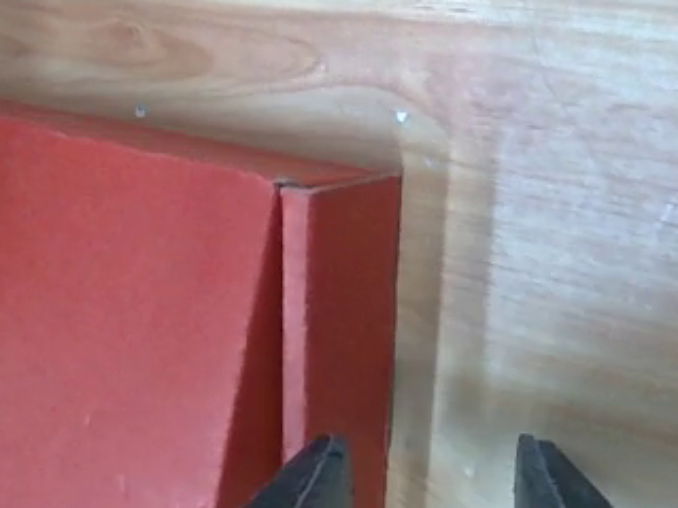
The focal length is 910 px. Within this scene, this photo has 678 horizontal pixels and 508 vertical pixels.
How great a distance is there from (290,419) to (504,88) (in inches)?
2.49

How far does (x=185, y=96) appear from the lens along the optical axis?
0.189 m

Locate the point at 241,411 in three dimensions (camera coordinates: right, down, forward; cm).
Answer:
(-1.5, 2.6, 14.8)

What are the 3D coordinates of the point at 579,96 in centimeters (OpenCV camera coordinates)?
(3.5, -2.3, 13.2)

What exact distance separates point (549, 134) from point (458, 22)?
0.023 metres

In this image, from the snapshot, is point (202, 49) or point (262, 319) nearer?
point (262, 319)

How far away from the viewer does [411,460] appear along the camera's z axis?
16.7 centimetres

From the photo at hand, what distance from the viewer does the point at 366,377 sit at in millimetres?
160

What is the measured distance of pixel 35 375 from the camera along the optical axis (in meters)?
0.183

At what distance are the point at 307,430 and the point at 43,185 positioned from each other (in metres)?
0.072

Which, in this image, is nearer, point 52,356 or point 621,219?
point 621,219

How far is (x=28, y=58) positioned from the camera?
223 mm

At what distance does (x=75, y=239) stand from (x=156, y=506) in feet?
0.169

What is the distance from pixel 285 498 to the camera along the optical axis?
4.38 inches

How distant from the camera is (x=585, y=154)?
133 millimetres

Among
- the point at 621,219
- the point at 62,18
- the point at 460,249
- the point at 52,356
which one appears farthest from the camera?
the point at 62,18

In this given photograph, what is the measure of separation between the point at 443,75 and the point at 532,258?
32 millimetres

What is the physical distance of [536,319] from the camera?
14.4cm

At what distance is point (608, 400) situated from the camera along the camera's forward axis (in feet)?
0.450

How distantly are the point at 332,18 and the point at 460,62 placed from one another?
2.7cm

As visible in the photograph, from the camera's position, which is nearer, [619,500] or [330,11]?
[619,500]

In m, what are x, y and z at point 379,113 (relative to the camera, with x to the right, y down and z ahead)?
(0.007, -0.023, 0.157)

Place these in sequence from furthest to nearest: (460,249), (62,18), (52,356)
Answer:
(62,18)
(52,356)
(460,249)
